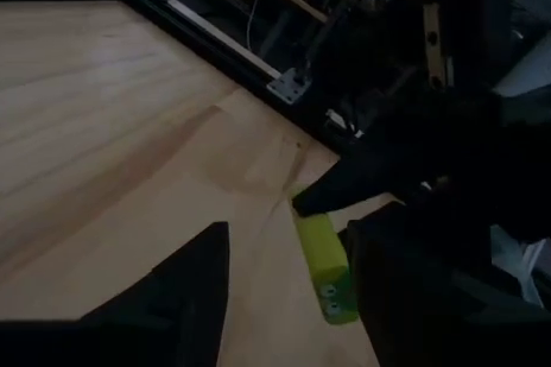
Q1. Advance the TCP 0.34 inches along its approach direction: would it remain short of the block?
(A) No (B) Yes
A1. (B) Yes

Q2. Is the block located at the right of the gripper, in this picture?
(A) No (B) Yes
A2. (B) Yes

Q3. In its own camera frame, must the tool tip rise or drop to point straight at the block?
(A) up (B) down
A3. (B) down

